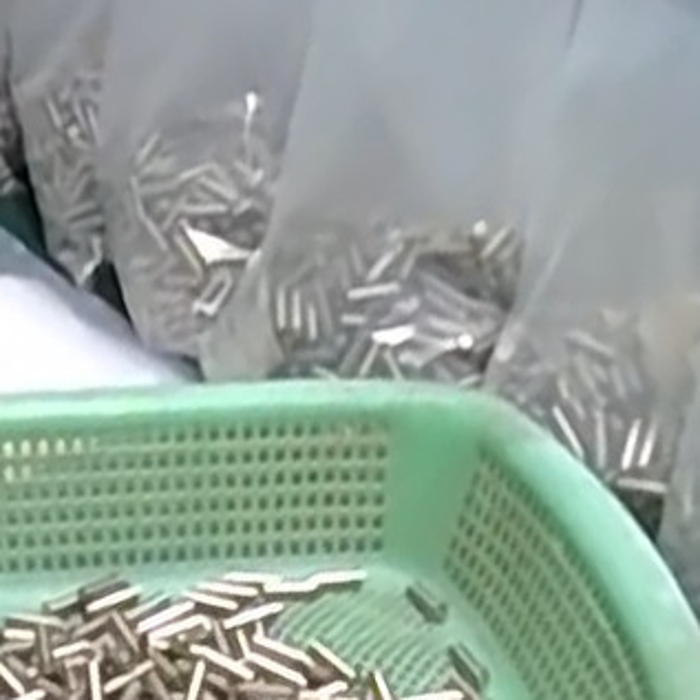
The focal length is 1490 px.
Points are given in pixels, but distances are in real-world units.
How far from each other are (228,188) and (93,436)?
0.22 m

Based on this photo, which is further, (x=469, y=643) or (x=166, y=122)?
(x=166, y=122)

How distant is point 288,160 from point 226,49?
4.65 inches

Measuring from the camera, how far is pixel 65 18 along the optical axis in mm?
821

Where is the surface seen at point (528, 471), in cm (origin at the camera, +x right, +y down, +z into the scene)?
(5.9, 4.0, 50.0)

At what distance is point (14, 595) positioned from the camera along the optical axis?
51.9 centimetres

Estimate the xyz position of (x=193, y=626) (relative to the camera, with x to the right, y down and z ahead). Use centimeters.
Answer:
(-5.4, 9.6, 51.2)

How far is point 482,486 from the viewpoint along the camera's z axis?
1.736 feet

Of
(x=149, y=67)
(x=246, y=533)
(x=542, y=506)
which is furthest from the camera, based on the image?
(x=149, y=67)

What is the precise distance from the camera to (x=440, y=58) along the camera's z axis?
63.4 cm

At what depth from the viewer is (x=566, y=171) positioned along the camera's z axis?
548 millimetres

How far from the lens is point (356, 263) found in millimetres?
596

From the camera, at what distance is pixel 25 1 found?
0.83m

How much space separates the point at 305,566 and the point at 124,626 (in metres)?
0.07

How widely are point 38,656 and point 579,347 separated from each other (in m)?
0.22

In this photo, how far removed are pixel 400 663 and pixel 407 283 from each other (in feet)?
0.52

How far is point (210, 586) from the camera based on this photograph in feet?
1.74

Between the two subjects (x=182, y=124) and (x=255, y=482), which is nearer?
(x=255, y=482)

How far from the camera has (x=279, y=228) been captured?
1.964 ft

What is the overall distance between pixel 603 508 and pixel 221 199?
11.58 inches

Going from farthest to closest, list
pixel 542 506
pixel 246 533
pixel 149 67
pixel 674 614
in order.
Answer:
1. pixel 149 67
2. pixel 246 533
3. pixel 542 506
4. pixel 674 614

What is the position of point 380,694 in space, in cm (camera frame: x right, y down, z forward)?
(1.0, 11.3, 48.6)
